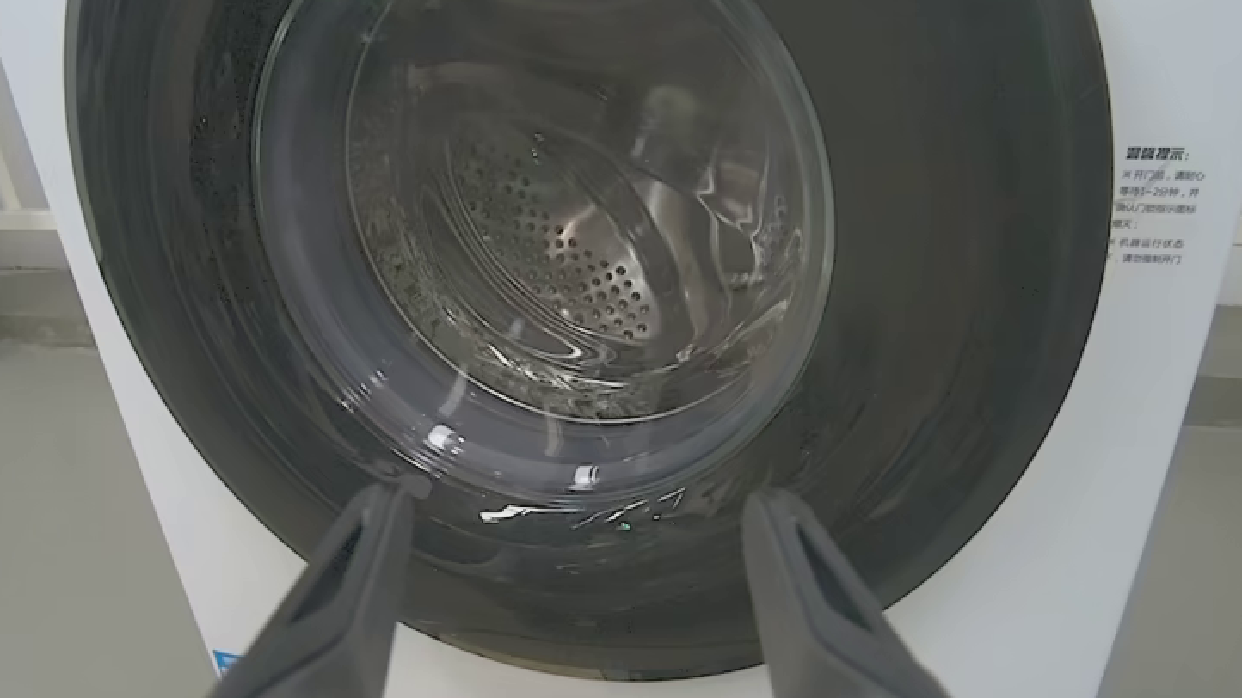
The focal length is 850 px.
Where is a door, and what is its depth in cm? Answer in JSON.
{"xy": [965, 186], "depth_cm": 29.8}
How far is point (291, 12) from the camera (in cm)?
38.7
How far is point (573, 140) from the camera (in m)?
0.405
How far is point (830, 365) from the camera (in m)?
0.363
